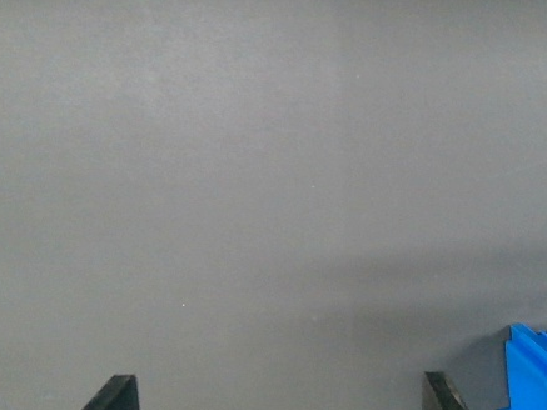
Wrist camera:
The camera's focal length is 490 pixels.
Work out how far the spot at (507, 219) is from the spot at (1, 330). [centimetres] Answer in JSON.

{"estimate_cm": 62.9}

Taking depth into account, what's the distance between the spot at (9, 244) and the spot at (28, 360)? [centimetres] Answer in JSON.

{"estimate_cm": 14.7}

How much distance separates the camera from the spot at (507, 219)? [centimetres] Answer in JSON.

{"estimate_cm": 56.5}

camera to the spot at (9, 244) distance pls
[centimetres] Answer in JSON.

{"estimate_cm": 59.4}

Depth reading at the spot at (28, 360)? [centimetres] Answer in JSON.

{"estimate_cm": 61.3}

Give me the range from the camera to the spot at (43, 68). [centimetres] Answer in JSON.

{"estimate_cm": 56.5}

dist the spot at (43, 68) to the spot at (319, 243)? [centimetres] Answer in JSON.

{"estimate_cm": 36.9}

